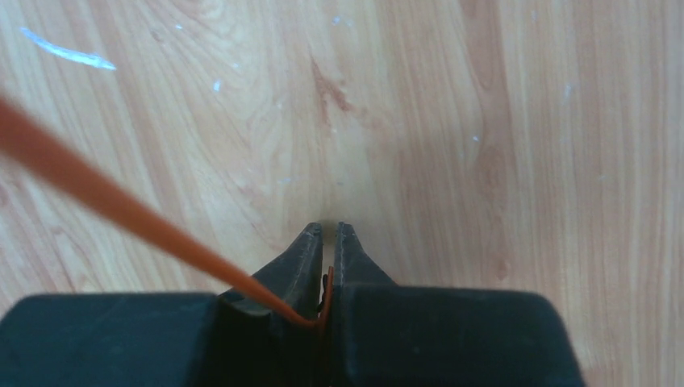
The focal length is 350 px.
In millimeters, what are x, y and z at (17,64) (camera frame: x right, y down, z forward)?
(-122, -49, 131)

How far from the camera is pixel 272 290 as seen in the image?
80 mm

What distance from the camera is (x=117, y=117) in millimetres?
137

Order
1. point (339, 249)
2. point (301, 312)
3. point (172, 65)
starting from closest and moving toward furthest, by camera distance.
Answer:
point (301, 312)
point (339, 249)
point (172, 65)

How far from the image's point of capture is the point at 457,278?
0.526ft

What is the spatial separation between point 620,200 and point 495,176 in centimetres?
5.9

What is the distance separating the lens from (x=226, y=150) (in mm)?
142

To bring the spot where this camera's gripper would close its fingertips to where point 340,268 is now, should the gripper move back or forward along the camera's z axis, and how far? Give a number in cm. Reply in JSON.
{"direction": "back", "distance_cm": 5.5}

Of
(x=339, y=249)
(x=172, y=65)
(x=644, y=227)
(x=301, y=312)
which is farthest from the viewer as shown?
(x=644, y=227)

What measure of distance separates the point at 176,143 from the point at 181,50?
0.036 metres

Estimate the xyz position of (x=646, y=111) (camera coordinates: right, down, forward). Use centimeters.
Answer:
(12.8, -3.3, 14.2)

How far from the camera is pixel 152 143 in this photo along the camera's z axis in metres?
0.140

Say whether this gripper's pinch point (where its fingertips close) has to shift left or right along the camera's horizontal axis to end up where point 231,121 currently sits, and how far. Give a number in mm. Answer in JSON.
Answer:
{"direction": "left", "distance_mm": 37}

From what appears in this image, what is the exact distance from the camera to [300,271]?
3.63 inches

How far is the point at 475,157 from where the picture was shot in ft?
0.477

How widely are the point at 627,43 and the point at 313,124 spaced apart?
0.420 ft

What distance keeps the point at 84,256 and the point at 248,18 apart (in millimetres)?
125

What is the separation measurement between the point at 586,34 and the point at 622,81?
2.5 cm

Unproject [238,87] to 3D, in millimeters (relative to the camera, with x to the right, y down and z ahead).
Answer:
(-39, -41, 136)

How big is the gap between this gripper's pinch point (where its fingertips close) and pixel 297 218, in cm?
1.4

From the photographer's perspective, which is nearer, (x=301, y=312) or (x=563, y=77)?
(x=301, y=312)

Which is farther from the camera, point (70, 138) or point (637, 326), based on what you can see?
point (637, 326)

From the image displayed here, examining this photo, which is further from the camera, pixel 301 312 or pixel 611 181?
pixel 611 181

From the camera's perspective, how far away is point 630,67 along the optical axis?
0.451 feet

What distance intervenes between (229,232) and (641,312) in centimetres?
20.1

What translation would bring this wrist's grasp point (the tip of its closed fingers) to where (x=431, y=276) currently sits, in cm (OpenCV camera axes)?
(4.9, 2.1, 1.0)

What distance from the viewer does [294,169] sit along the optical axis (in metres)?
0.145
